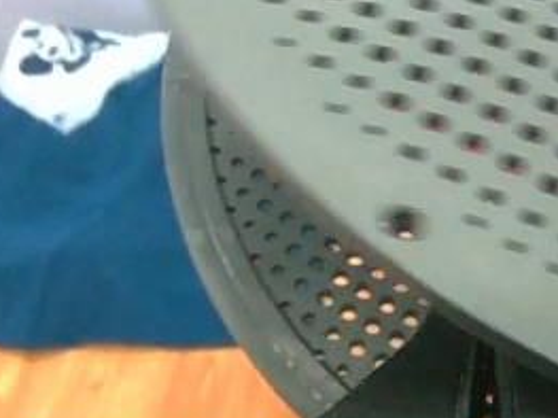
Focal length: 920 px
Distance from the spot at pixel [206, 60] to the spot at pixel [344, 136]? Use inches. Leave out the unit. 0.7
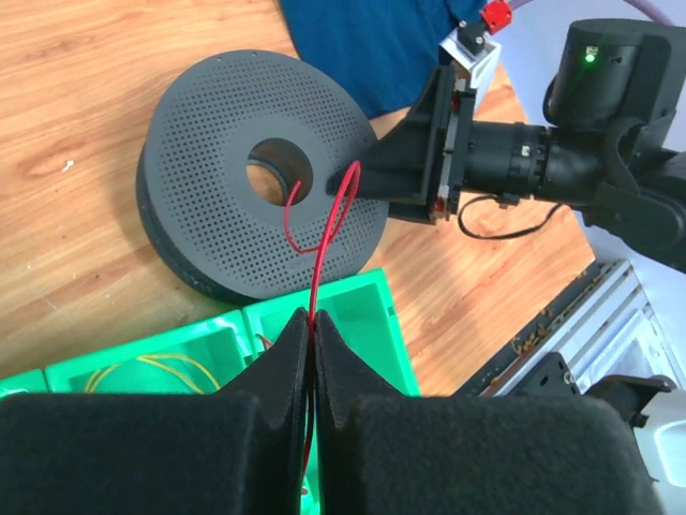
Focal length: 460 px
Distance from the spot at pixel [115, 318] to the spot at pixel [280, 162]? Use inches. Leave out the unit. 7.2
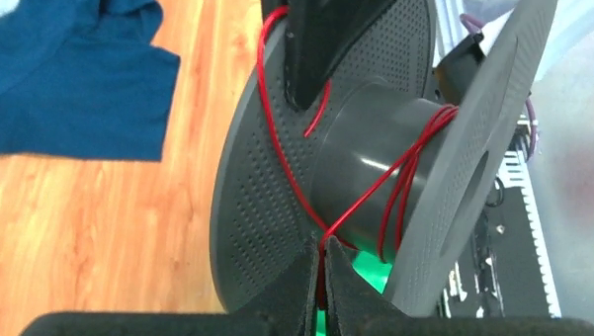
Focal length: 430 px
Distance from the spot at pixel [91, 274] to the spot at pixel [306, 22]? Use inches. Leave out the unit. 17.4
